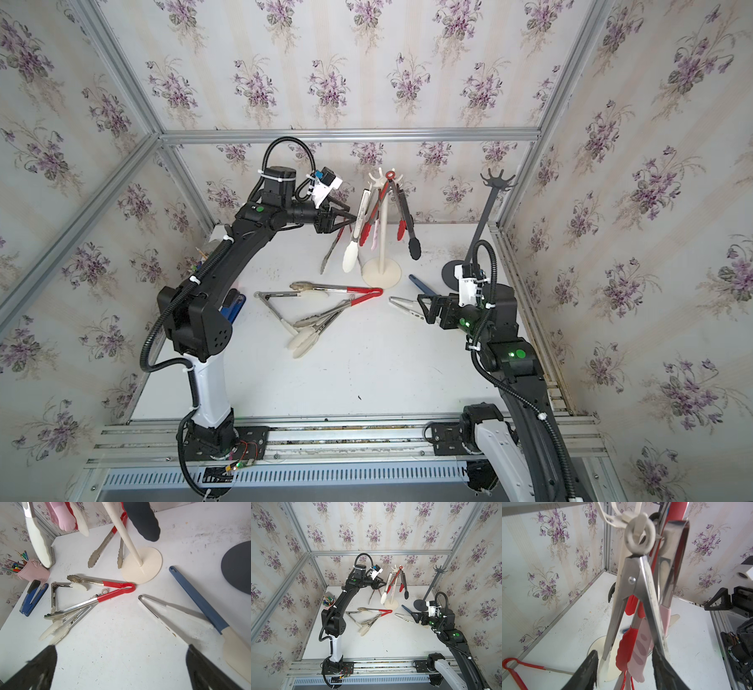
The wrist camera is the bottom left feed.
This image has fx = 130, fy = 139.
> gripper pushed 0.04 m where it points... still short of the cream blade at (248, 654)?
Yes.
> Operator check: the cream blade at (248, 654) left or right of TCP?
Should be right.
